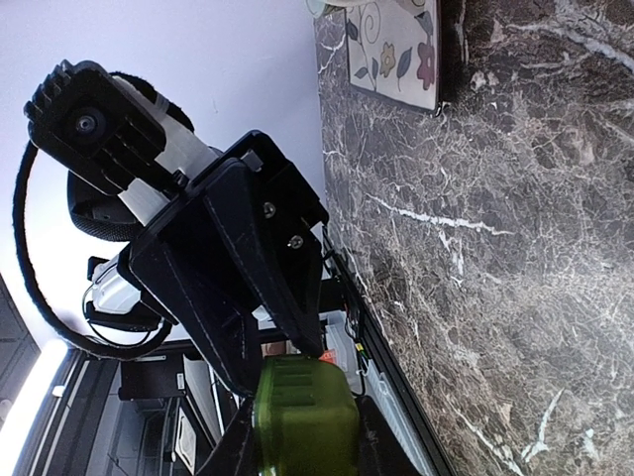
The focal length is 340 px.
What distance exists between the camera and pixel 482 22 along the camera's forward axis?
0.160 meters

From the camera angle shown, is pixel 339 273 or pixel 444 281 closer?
pixel 444 281

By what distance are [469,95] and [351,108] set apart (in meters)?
0.278

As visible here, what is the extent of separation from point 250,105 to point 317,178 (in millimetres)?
215

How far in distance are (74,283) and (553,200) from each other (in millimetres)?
963

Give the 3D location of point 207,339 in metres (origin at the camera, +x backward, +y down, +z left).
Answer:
(-0.106, 0.033, 0.033)

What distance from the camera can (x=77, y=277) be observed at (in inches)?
29.13

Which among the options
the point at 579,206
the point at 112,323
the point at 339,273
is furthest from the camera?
the point at 339,273

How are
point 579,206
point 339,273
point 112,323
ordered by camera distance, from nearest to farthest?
point 579,206 → point 112,323 → point 339,273

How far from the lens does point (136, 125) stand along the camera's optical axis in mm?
116

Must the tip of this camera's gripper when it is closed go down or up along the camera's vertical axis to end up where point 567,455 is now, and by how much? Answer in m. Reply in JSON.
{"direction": "down", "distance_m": 0.071}

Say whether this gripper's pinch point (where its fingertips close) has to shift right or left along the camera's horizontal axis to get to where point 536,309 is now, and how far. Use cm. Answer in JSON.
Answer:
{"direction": "right", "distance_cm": 13.1}

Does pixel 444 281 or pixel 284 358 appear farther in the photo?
pixel 444 281

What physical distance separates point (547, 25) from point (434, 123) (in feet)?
0.445

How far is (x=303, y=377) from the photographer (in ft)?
0.282

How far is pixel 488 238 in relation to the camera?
0.204m

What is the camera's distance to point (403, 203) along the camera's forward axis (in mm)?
335

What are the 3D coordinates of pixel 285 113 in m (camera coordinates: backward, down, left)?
(-0.671, -0.259, 0.046)

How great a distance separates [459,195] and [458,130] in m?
0.048

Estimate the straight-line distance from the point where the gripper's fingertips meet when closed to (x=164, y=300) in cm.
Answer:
6.6

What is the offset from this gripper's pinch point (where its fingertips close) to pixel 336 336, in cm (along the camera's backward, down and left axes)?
(-67.4, 17.6, -6.6)

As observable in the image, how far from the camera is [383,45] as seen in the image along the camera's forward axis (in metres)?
0.284

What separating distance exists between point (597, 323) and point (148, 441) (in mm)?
5244

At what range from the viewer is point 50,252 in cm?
69.8

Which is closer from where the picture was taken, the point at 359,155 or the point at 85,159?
the point at 85,159

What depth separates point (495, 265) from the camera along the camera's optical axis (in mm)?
199

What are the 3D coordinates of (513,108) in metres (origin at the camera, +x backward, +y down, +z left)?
(-0.158, -0.073, -0.116)
